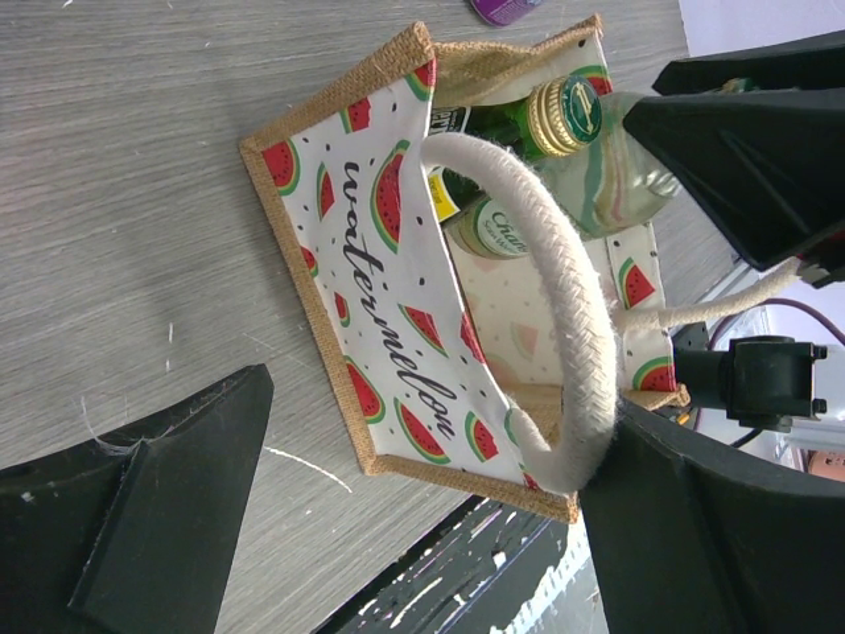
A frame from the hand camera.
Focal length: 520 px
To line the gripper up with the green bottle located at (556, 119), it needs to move 2 inches right.
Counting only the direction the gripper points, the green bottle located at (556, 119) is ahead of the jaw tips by 4 inches.
